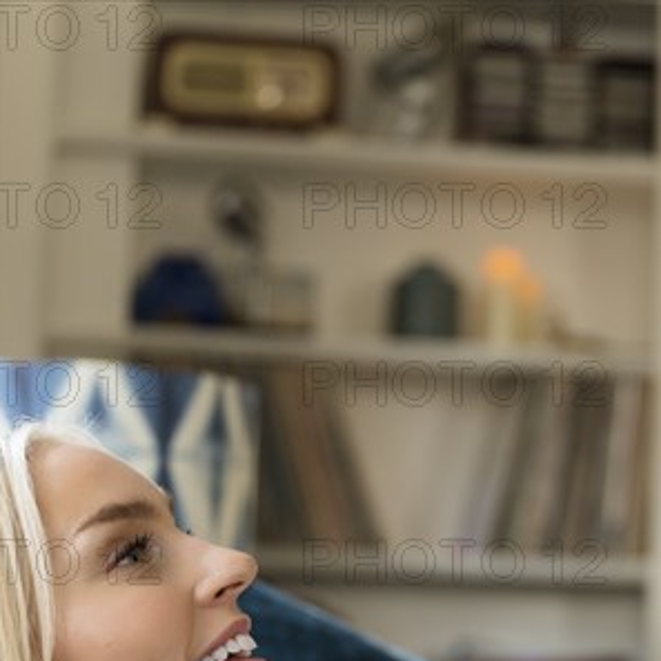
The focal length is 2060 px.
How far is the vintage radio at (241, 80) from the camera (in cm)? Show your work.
Edge pixels: (145, 75), (341, 87)
Real size ≈ 36.1 cm
Size in the image = √((341 − 145)² + (87 − 75)²) = 196 px
Distance = focal length × real size ÷ size in the image = 2060 × 36.1 ÷ 196 = 379.4 cm
